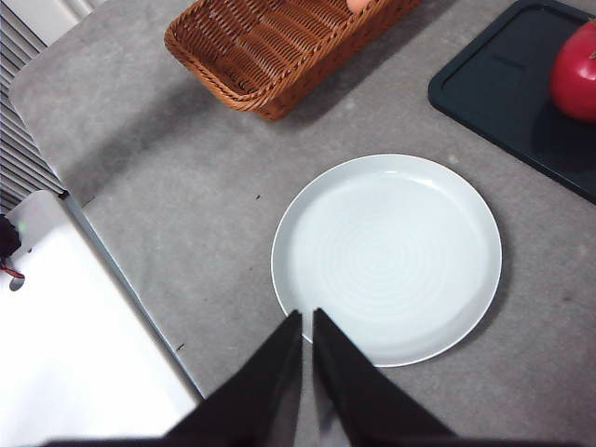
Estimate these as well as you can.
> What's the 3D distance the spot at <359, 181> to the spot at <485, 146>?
5 inches
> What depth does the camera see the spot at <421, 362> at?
12 inches
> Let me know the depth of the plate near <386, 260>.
14 inches
